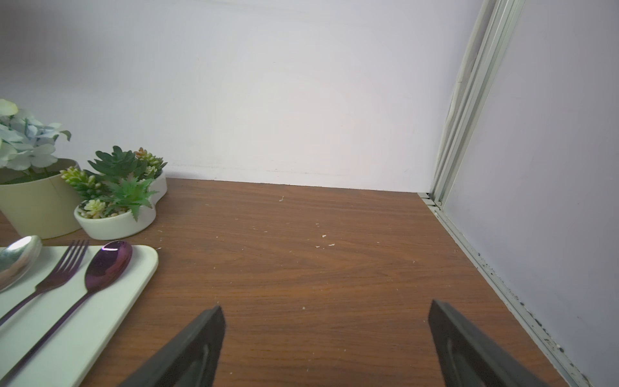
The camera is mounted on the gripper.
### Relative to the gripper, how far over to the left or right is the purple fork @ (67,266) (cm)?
The left/right gap between the gripper fingers and the purple fork @ (67,266) measures 29.6 centimetres left.

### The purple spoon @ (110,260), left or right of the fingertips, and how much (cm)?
Lining my fingers up with the purple spoon @ (110,260) takes a sideways move of 23.9 centimetres left.

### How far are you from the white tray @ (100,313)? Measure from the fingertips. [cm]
From the end effector fingertips to the white tray @ (100,313) it is 25.9 centimetres.

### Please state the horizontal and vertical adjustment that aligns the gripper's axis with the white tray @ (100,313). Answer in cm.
The in-plane displacement from the gripper axis to the white tray @ (100,313) amounts to 22.2 centimetres left and 10.8 centimetres down.

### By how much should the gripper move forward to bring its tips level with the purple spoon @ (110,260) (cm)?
Along the gripper's pointing direction, the purple spoon @ (110,260) lies ahead of the fingertips by 12.4 centimetres.

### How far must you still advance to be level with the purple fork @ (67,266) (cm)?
Along the tool axis, the purple fork @ (67,266) sits beyond the tool tip by 12.6 centimetres.

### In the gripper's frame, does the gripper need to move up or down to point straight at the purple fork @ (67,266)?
In gripper coordinates, the vertical direction toward the purple fork @ (67,266) is down.

